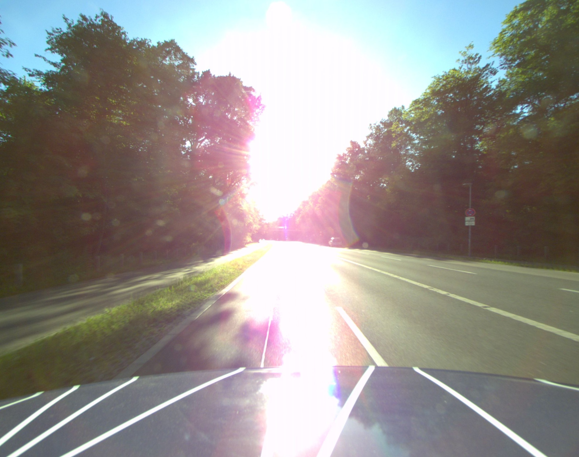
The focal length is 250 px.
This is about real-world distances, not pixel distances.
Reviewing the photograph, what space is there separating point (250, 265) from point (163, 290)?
25.2ft

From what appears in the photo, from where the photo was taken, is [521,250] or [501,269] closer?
[501,269]

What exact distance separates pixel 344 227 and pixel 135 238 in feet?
174

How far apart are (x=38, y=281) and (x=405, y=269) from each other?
594 inches

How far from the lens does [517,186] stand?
643 inches

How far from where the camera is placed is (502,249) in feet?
61.1

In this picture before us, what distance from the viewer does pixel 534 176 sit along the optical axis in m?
15.0

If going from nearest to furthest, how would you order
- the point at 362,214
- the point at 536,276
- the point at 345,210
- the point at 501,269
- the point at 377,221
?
the point at 536,276, the point at 501,269, the point at 377,221, the point at 362,214, the point at 345,210

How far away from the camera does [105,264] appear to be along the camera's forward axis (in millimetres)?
12541

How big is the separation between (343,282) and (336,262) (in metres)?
7.37

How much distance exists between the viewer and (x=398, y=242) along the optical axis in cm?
3414

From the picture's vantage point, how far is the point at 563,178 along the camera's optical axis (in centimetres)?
1246

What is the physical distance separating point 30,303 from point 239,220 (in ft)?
119

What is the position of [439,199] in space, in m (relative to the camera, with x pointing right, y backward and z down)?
(16.73, -28.52, -3.19)

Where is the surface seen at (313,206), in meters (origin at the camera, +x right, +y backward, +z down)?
(7.40, -77.63, -6.61)

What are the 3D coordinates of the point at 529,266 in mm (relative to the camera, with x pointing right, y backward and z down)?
(12985, -13680, 2065)

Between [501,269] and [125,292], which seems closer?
[125,292]

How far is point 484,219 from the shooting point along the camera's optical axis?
2022 cm

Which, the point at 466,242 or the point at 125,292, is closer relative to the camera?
the point at 125,292

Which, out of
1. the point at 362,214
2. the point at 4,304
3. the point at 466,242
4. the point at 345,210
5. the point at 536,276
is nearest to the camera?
the point at 4,304

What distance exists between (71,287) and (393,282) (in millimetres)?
11402

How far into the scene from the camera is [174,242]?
81.6 ft

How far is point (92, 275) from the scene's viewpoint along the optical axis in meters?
10.4
